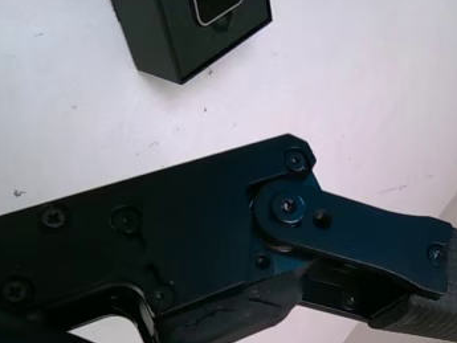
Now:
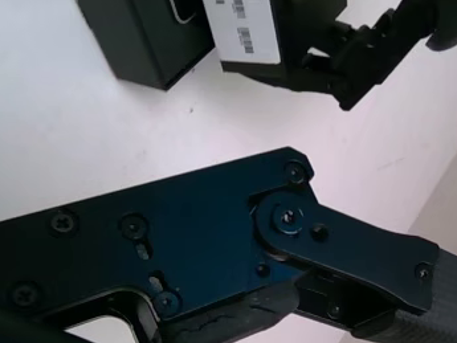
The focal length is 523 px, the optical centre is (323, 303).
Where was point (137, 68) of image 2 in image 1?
[157, 62]
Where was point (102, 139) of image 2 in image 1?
[118, 125]
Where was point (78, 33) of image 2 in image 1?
[107, 25]
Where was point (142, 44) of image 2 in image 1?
[164, 38]
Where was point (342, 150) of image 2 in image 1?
[347, 168]
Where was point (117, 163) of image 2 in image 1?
[130, 150]
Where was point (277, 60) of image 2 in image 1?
moved
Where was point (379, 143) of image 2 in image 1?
[384, 167]
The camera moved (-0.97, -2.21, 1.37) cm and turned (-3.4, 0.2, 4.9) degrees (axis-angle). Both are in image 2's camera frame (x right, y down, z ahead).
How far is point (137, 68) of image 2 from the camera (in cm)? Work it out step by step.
Match in image 1: (157, 62)
Lens distortion: small
Without the rotation = (157, 62) rotated by (3.4, -0.2, -4.9) degrees = (128, 39)
Parallax in y = 39 - 68 = -29 px
Pixels from centre = 39 - 303 = -264 px
Depth = (focal length × move down - pixels from centre × move ahead) / parallax = (523 × (-2.21) - (-264) × 1.37) / (-29) = (-1155.83 - (-361.68)) / (-29) = -794.15 / (-29) = 27.4 cm
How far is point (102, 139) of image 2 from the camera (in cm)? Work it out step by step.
Match in image 1: (118, 125)
Lens distortion: small
Without the rotation = (118, 125) rotated by (3.4, -0.2, -4.9) degrees = (95, 108)
Parallax in y = 108 - 139 = -31 px
Pixels from centre = 108 - 303 = -195 px
Depth = (focal length × move down - pixels from centre × move ahead) / parallax = (523 × (-2.21) - (-195) × 1.37) / (-31) = (-1155.83 - (-267.15)) / (-31) = -888.68 / (-31) = 28.7 cm
